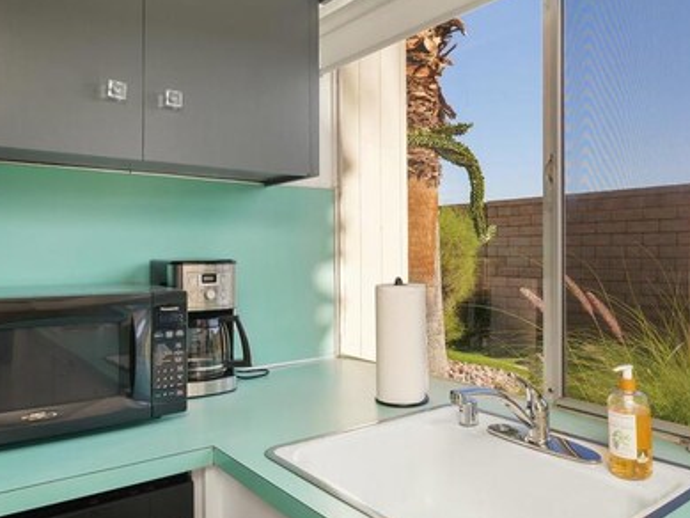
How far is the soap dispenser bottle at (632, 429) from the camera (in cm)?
99.7
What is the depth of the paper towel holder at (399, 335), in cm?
148.1
